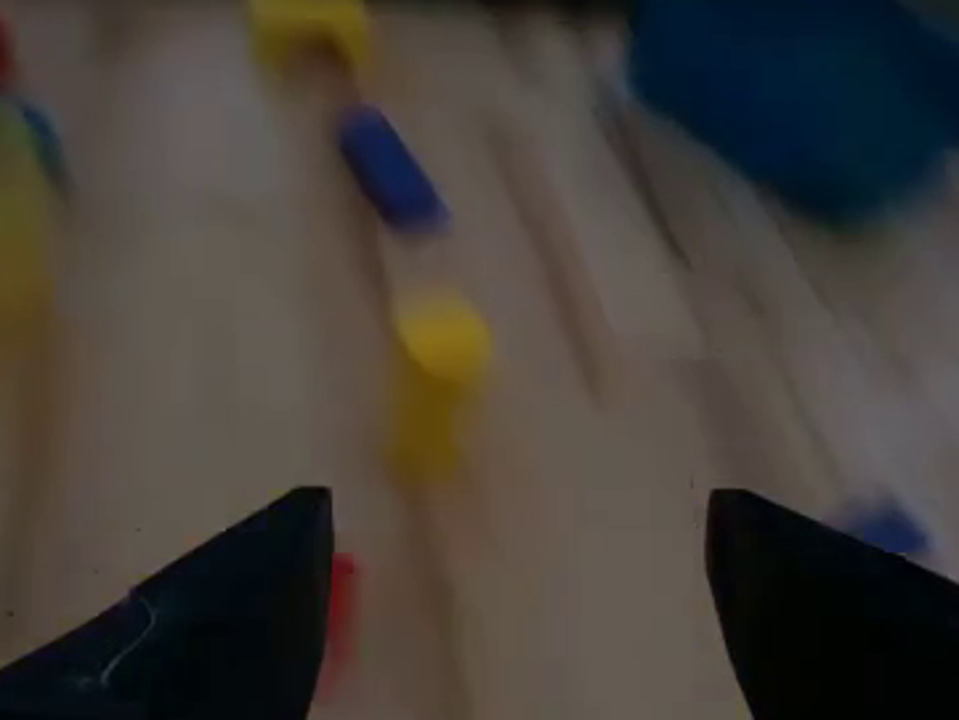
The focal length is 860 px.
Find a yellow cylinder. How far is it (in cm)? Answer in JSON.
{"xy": [442, 328], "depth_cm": 27.2}
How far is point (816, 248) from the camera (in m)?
0.434
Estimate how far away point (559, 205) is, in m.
0.424
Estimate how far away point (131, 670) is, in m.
0.061
